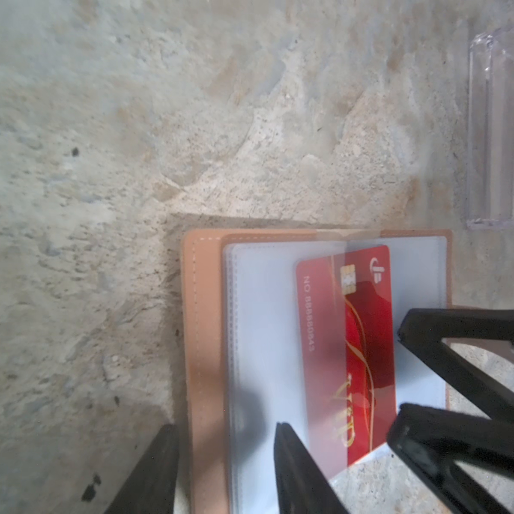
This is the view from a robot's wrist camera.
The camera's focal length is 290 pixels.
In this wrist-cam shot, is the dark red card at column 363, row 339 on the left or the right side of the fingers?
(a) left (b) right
(b)
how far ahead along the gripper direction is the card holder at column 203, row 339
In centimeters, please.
1.2 centimeters.
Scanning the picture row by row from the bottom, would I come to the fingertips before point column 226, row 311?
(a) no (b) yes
(b)
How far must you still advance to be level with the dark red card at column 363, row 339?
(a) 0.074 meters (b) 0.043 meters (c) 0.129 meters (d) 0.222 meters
(b)
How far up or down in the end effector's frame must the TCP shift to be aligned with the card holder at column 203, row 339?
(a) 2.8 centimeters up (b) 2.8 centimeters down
(a)
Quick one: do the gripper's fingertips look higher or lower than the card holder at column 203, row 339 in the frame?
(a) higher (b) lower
(b)
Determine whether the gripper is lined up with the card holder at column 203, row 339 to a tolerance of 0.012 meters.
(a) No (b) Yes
(a)
